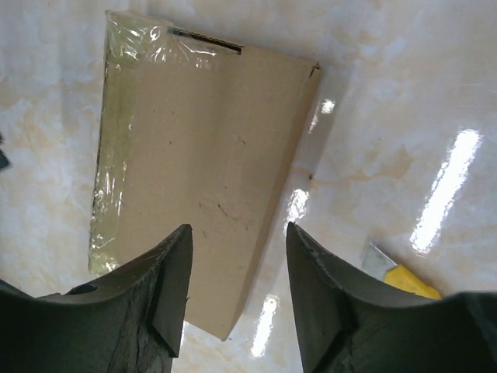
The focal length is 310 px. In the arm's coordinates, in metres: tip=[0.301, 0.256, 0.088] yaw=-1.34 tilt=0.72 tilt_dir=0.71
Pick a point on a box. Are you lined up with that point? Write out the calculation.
Box: pixel (204, 113)
Where the gripper would land if it went straight down: (267, 207)
Error right in the picture ≈ -0.039 m
Error up in the picture ≈ 0.055 m
Picture right, in the arm's axes = (cos(yaw), sin(yaw)) = (cos(-1.34), sin(-1.34)) = (0.229, -0.973)
Picture up, in the arm's axes = (-sin(yaw), cos(yaw)) = (0.973, 0.229)
Move = error right × picture right + error up × picture up = -0.039 × (0.229, -0.973) + 0.055 × (0.973, 0.229) = (0.045, 0.051) m
Target = tip + move = (0.301, 0.256) + (0.045, 0.051) = (0.346, 0.307) m
Distance to move = √(0.045² + 0.051²) = 0.068 m
Lined up (within 0.02 m)? 0.068 ≥ 0.02, so no
